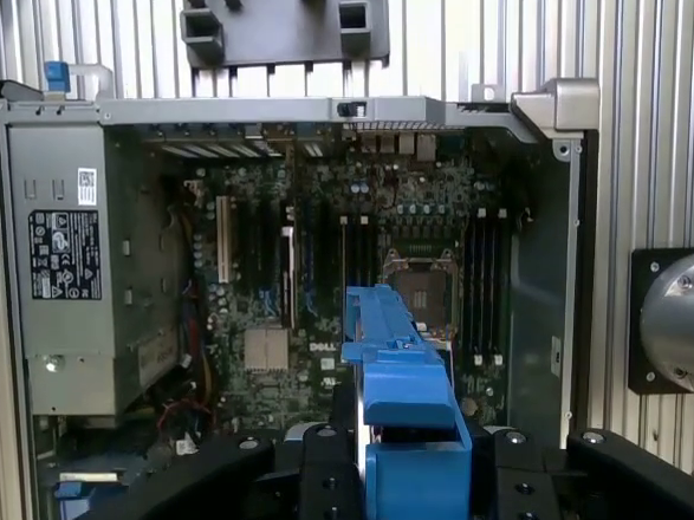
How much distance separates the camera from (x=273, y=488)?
105 mm

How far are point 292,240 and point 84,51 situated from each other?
304mm

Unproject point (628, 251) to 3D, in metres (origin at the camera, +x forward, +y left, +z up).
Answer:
(0.498, -0.303, 0.010)

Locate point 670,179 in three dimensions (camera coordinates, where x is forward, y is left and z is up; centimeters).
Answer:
(48.6, -34.1, 8.5)

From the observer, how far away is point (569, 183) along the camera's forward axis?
0.33 meters

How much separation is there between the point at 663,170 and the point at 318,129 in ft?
1.24

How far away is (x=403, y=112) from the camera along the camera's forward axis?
1.038ft

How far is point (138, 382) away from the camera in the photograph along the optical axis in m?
0.38

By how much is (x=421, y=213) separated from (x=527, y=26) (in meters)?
0.22

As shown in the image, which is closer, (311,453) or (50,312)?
(311,453)

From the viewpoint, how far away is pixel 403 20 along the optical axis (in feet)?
1.55

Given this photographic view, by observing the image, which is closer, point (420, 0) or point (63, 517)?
point (63, 517)

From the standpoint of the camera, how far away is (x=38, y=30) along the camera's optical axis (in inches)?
18.77

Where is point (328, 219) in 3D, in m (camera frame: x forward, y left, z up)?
(0.474, 0.019, 0.041)

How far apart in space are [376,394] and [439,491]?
2.5 cm

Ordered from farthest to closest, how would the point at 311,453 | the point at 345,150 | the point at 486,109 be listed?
the point at 345,150 > the point at 486,109 > the point at 311,453

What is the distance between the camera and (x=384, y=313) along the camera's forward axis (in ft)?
0.60

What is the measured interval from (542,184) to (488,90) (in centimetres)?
14.1

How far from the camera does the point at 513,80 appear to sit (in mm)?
475

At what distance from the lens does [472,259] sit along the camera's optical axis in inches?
18.82

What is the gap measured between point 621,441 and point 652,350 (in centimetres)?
46.9

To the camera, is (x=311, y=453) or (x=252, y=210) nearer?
(x=311, y=453)

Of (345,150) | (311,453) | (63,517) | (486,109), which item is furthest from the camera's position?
(345,150)
